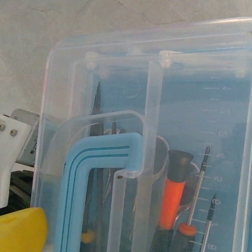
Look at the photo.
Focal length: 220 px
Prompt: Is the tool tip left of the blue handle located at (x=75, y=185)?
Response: No.

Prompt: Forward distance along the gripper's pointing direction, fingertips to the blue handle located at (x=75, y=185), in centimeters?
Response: The approach-axis offset between the TCP and the blue handle located at (x=75, y=185) is 3.7 cm.

